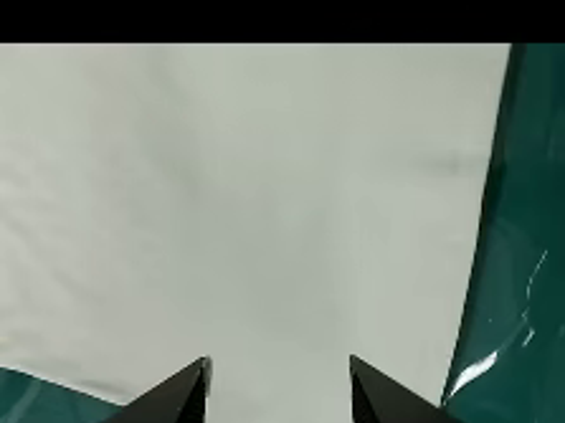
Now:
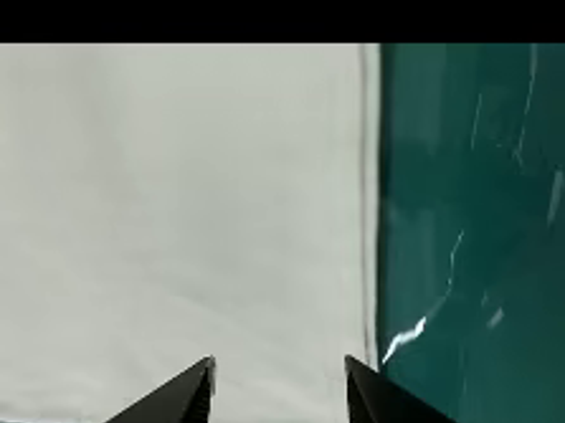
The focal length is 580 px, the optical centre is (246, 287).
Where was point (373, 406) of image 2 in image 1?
on the gripper
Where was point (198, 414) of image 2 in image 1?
on the gripper
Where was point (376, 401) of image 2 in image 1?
on the gripper
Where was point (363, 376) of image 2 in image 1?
on the gripper
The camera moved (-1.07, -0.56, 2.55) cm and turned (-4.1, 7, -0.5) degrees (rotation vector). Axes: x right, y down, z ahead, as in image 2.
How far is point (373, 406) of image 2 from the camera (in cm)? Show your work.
Same point in image 1: it moves with the camera, so can't triangulate
Depth ≈ 14.4 cm
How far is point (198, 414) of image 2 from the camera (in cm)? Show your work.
Same point in image 1: it moves with the camera, so can't triangulate
Depth ≈ 14.9 cm
